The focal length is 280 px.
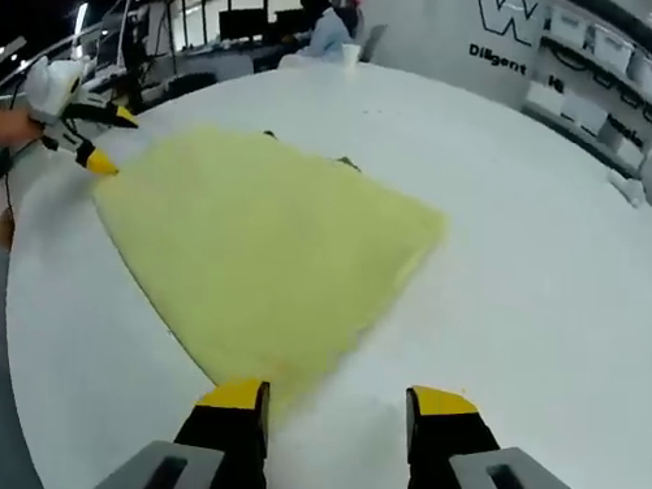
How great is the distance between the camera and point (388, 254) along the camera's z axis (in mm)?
187

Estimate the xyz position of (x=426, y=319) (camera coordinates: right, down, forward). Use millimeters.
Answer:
(62, 46, 158)

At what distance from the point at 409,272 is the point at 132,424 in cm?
20.0

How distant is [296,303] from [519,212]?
0.254 meters

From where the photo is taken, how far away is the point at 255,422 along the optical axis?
7.4 centimetres

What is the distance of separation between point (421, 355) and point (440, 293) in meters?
0.049

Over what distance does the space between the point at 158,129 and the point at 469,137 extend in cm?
53.4

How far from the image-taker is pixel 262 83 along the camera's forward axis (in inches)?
22.99

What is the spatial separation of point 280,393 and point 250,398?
0.131ft

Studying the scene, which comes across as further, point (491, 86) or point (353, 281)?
point (491, 86)

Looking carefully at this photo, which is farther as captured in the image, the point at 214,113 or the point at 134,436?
the point at 214,113

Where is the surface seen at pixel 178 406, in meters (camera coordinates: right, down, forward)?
(-0.079, 0.085, 0.113)

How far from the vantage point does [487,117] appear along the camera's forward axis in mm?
504

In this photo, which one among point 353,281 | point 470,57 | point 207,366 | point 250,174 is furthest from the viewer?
point 470,57

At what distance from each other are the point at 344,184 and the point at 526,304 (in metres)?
0.188

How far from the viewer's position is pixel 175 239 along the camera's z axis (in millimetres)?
198

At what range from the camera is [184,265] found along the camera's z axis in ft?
0.590

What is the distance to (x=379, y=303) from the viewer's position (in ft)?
0.528

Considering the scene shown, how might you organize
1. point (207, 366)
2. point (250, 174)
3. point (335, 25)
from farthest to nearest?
1. point (335, 25)
2. point (250, 174)
3. point (207, 366)

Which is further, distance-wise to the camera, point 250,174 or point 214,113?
point 214,113

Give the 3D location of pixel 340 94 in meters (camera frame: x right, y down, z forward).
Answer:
(0.027, -0.306, 0.501)

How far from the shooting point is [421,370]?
0.442ft

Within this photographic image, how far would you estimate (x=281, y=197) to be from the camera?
0.232 m
